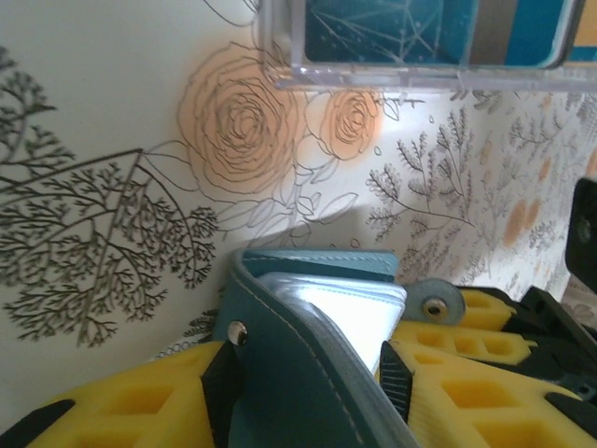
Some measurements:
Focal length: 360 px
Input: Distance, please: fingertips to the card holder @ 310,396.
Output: 1.8 cm
